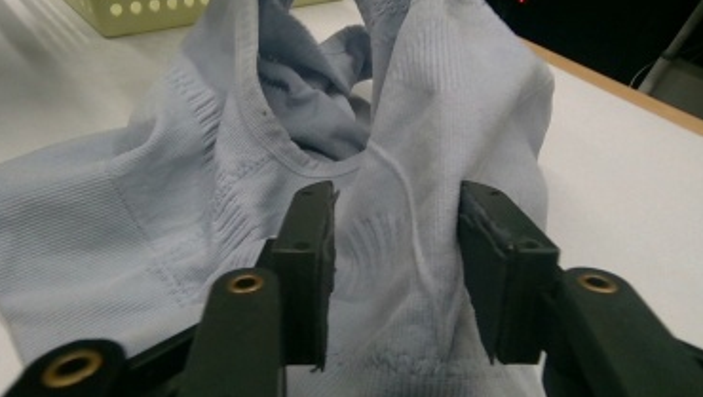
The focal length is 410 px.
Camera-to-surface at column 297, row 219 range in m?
0.085 m.

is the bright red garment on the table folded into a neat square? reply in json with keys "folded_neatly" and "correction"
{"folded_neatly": false, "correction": "the garment is pale blue-grey, not bright red, and it's bunched up rather than folded"}

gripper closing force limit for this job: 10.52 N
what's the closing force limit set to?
10.52 N

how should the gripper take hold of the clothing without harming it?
pinch a fold gently, don't yank

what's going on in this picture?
a black two-fingered gripper is positioned over a rumpled light blue-grey knit garment on a white table, with part of a greenish basket with holes at the top left.

